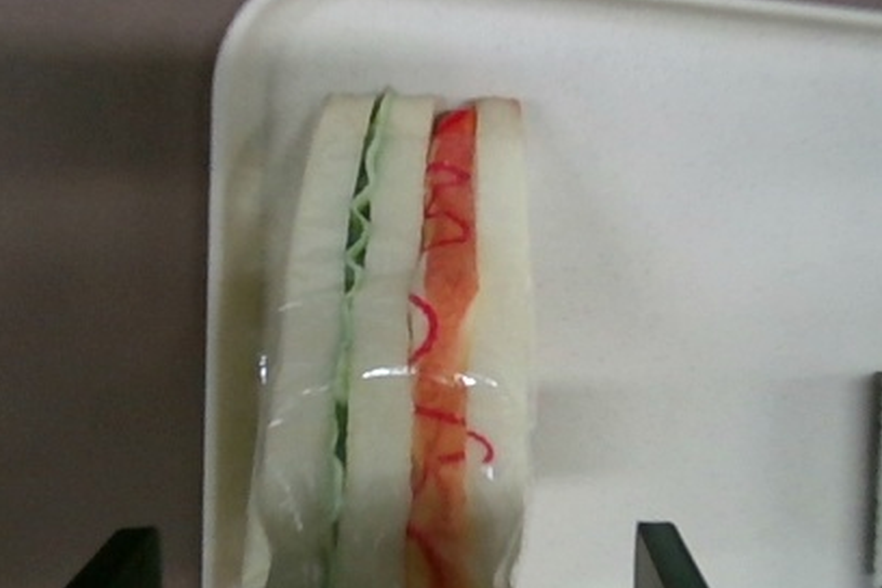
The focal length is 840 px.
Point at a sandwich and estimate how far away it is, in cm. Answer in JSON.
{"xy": [392, 390], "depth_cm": 14.4}
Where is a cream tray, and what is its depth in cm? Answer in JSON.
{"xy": [729, 169], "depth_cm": 22.3}
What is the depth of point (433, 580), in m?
0.136
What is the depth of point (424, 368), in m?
0.145
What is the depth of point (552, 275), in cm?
22.3
